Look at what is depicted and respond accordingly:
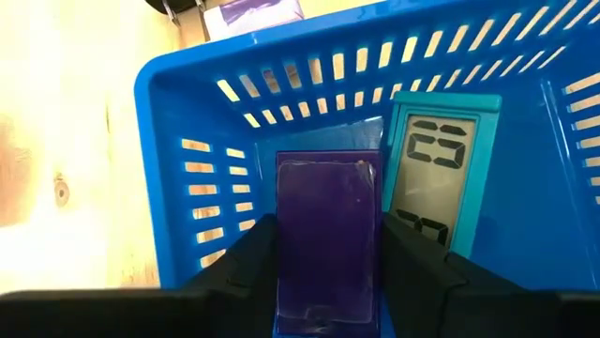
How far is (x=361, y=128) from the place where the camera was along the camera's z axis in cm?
12.7

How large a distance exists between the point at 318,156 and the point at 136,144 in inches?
3.58

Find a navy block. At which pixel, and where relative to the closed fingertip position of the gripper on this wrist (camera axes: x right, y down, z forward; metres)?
[327, 211], offset (-0.002, -0.007, -0.015)

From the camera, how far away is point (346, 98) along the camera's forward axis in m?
0.110

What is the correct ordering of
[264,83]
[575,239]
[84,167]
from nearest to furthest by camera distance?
1. [264,83]
2. [575,239]
3. [84,167]

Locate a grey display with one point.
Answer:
(439, 174)

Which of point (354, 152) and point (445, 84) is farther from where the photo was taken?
point (445, 84)

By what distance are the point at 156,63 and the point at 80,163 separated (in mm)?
94

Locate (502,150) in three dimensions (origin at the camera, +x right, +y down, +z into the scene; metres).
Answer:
(0.078, -0.008, 0.119)

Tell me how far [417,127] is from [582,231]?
76 millimetres

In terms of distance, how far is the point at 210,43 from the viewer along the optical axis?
0.076 meters

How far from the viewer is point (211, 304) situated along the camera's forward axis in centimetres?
3.8

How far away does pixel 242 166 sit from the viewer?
12.1 centimetres

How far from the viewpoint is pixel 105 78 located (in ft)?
0.462

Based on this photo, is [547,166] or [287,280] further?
[547,166]

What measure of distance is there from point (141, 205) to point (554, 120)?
175mm

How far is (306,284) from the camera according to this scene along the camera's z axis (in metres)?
0.094

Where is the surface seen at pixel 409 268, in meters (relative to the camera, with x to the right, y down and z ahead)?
(0.026, 0.024, 0.075)

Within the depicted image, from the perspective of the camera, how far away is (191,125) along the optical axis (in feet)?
0.304
